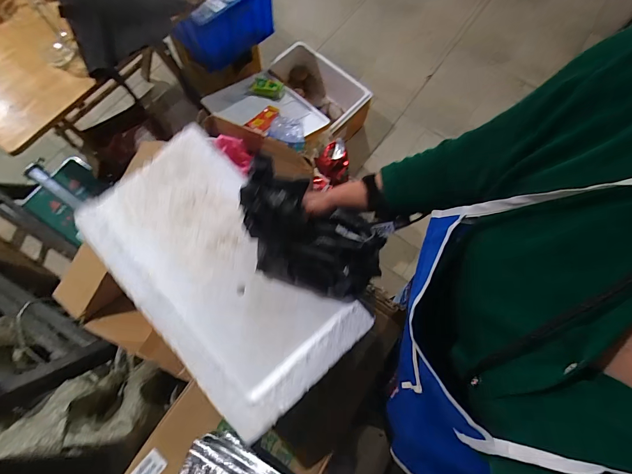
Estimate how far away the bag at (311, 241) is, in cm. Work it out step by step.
Edges: (239, 191), (380, 273)
True span ~ 27.4 cm
Apparent span = sqrt((380 - 239)**2 + (273 - 191)**2) = 163 px
Focal length ~ 320 px
Distance = focal length * true span / apparent span = 320 * 27.4 / 163 = 53.8 cm
